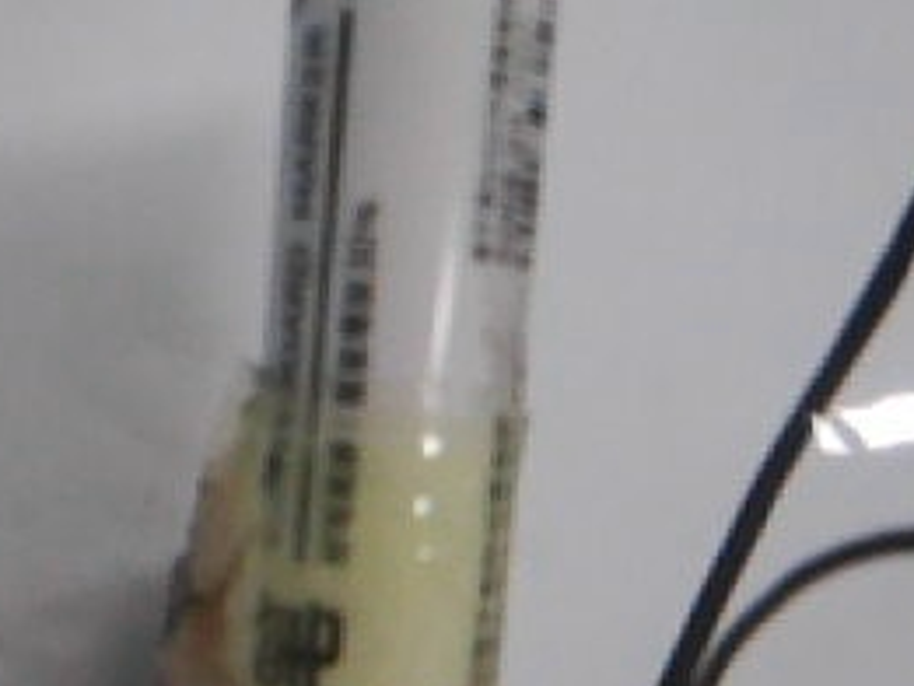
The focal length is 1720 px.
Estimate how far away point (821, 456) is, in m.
0.18
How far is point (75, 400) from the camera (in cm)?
15.0
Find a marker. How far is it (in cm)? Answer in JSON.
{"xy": [390, 358], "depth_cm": 9.1}
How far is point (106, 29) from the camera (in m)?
0.15
